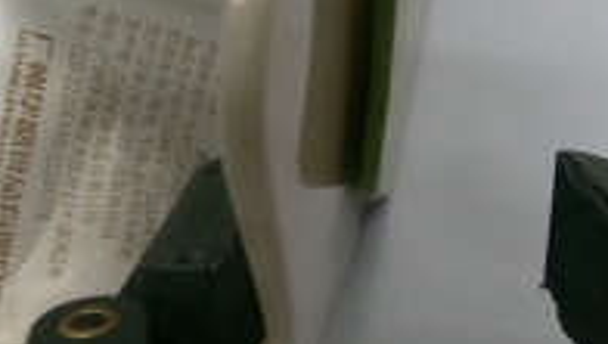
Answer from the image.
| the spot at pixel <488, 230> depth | 14.6 centimeters |
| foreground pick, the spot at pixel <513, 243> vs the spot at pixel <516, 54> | the spot at pixel <513, 243> |
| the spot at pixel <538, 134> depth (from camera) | 15.7 centimeters |
